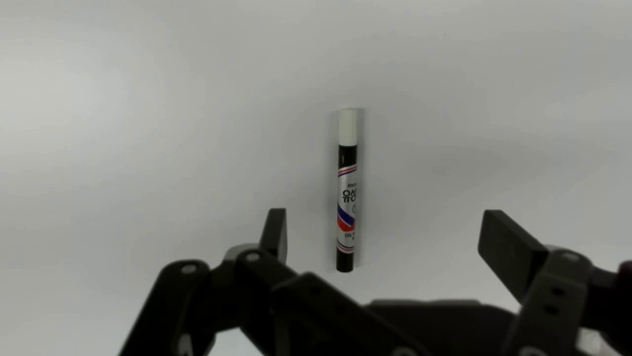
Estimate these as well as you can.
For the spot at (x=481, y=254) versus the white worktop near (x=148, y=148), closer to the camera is the spot at (x=481, y=254).
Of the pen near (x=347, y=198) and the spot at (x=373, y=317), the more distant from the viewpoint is the pen near (x=347, y=198).
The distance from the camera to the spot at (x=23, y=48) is 287 millimeters.
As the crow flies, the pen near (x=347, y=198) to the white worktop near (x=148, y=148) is 174 millimeters.
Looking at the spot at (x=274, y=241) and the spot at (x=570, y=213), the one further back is the spot at (x=570, y=213).
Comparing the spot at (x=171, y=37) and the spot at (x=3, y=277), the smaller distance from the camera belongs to the spot at (x=171, y=37).
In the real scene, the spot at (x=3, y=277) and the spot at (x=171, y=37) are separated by 291 millimeters, point to point.
